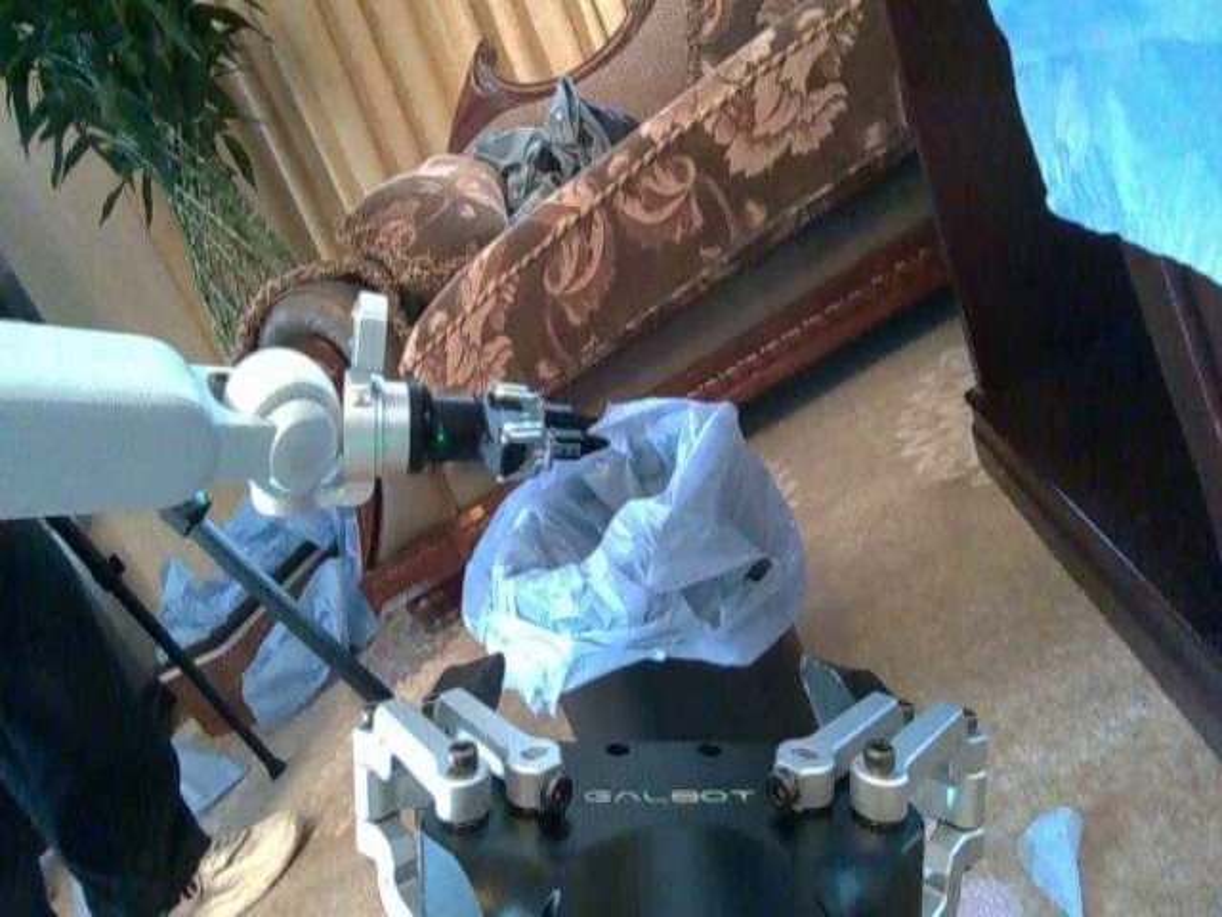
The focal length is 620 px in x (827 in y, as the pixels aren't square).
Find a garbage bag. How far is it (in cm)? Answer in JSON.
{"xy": [652, 549], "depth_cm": 44.0}
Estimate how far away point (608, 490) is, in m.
0.628
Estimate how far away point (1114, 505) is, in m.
0.512
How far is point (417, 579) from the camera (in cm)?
130.0
